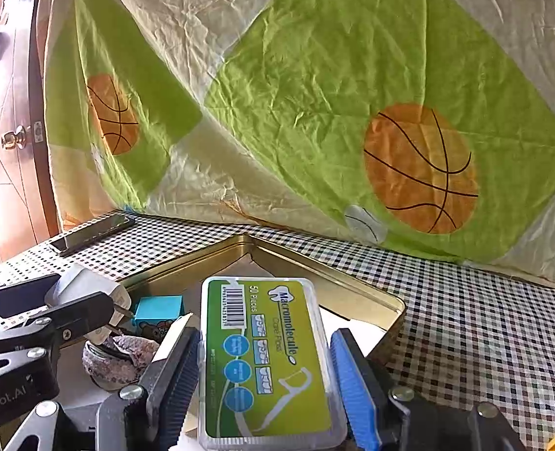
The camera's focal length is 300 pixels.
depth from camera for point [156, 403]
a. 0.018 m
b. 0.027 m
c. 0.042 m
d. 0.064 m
d
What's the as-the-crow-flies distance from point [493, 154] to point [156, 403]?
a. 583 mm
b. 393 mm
b
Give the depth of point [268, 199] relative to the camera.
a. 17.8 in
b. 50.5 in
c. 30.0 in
a
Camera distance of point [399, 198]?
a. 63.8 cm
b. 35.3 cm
b
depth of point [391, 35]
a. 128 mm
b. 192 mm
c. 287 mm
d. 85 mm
c
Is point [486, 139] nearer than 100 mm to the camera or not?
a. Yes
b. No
b
